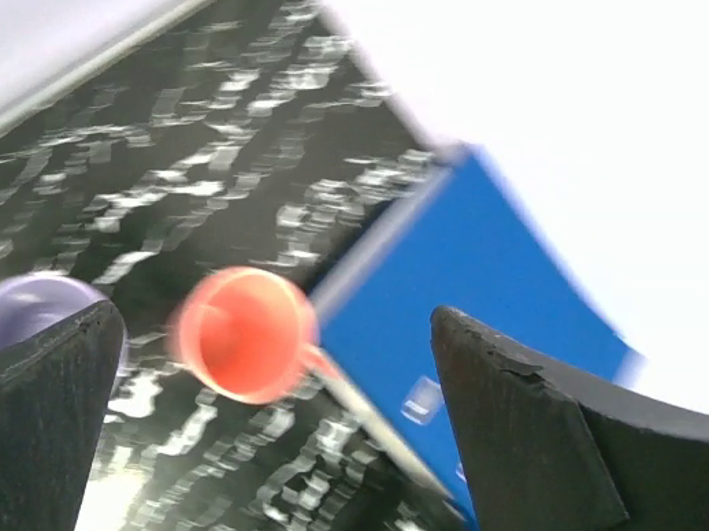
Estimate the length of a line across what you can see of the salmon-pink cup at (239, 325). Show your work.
True span ≈ 9.3 cm
Endpoints: (216, 272), (271, 400)
Span in the image = √((271 - 216)² + (400 - 272)²) = 139 px
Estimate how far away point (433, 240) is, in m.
0.50
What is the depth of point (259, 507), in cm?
46.6
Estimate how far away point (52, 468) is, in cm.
10.4
